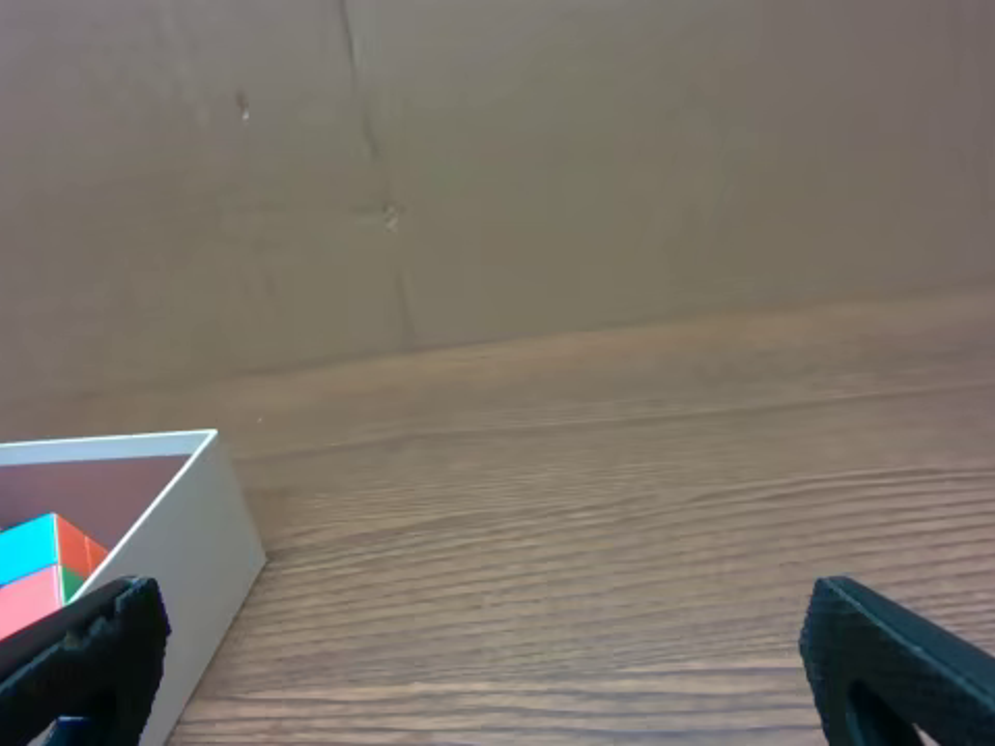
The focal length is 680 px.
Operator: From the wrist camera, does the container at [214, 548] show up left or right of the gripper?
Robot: left
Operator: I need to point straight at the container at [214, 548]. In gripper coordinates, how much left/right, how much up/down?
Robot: Left 5.4 in / down 6.2 in
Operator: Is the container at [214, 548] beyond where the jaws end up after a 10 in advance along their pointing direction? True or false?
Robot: False
